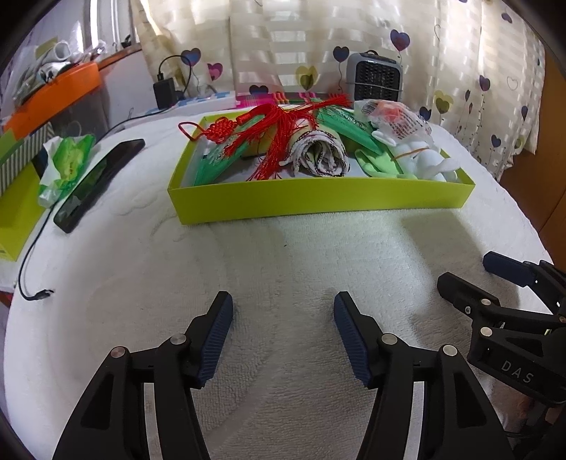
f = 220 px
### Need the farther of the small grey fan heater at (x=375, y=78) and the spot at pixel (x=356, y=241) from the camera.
the small grey fan heater at (x=375, y=78)

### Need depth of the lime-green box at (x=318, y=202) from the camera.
approximately 149 millimeters

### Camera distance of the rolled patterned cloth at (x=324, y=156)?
approximately 167 millimeters

